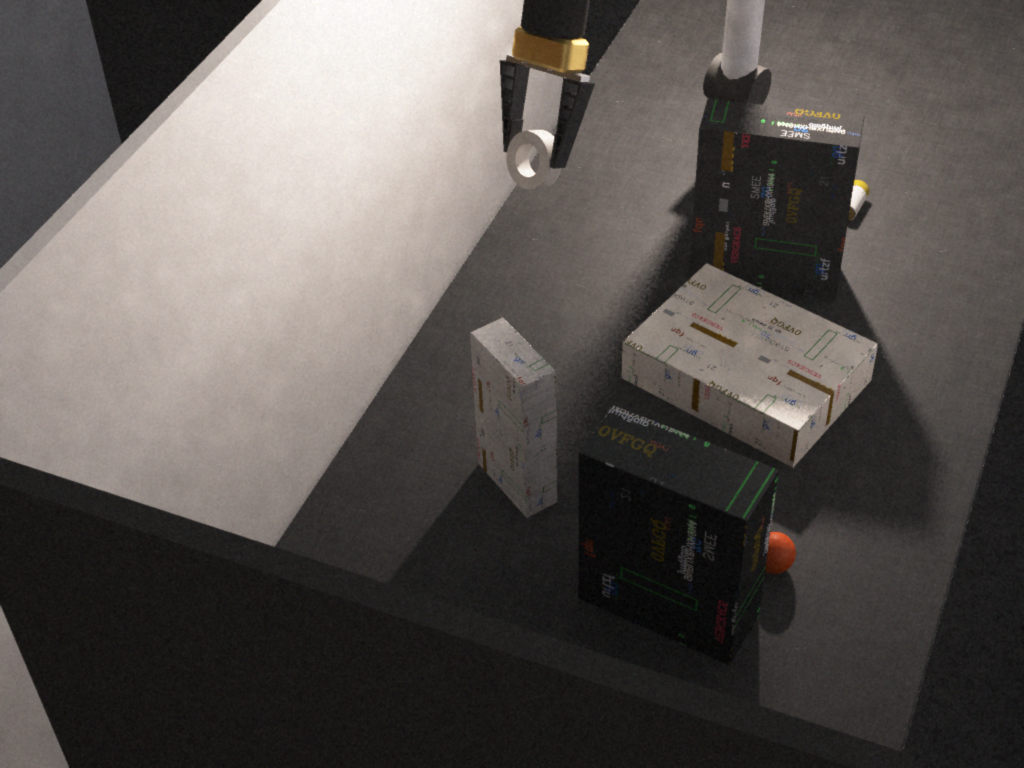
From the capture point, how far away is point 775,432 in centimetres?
158.8

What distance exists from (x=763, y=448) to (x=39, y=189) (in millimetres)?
1700

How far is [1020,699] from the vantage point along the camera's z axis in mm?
2160

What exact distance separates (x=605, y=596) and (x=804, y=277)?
1.633 feet

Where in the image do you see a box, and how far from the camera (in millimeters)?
[673,532], 1352 millimeters

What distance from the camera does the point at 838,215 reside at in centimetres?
169.6

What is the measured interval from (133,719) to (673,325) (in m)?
0.737

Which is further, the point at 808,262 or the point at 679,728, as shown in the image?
the point at 808,262

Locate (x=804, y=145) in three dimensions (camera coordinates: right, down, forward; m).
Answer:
(0.304, -0.248, 1.644)

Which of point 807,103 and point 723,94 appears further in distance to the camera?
point 807,103

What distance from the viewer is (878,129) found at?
78.89 inches

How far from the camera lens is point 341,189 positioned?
2.048 meters

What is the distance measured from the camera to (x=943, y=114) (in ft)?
6.635

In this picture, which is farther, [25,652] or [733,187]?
[733,187]

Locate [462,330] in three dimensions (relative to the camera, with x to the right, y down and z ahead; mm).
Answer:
(-55, -60, 1761)

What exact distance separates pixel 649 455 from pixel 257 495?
33.14 inches

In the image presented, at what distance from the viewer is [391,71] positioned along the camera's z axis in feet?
6.882

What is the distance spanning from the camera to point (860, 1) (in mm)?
2217
